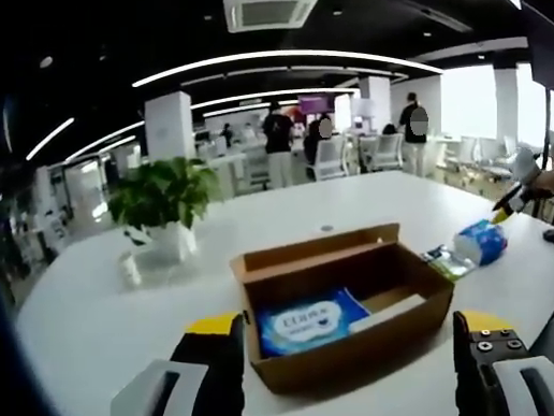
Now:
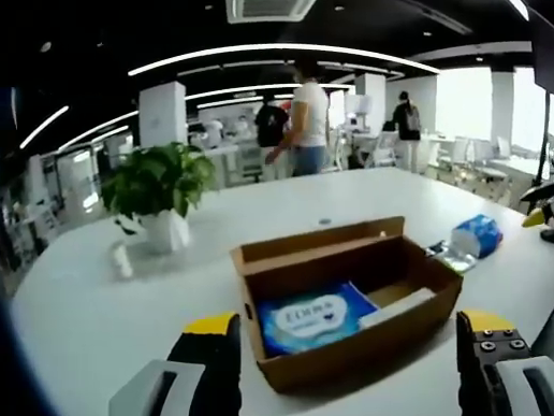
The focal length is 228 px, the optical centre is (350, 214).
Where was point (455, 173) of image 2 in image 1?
[463, 173]
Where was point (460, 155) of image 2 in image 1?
[466, 155]
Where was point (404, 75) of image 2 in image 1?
[407, 77]
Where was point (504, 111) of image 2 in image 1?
[508, 108]
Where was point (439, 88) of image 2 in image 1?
[443, 88]
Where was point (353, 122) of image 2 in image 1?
[359, 125]
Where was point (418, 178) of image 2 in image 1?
[422, 182]
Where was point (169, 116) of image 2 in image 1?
[175, 126]
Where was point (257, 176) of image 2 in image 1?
[264, 183]
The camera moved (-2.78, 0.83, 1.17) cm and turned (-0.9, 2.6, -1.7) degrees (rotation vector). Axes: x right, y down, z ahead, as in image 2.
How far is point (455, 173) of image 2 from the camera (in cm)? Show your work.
Match in image 1: (463, 173)
Lens distortion: too large to triangulate
Estimated depth ≈ 412.1 cm
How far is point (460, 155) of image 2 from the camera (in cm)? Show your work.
Match in image 1: (466, 155)
Lens distortion: too large to triangulate
Estimated depth ≈ 381.5 cm
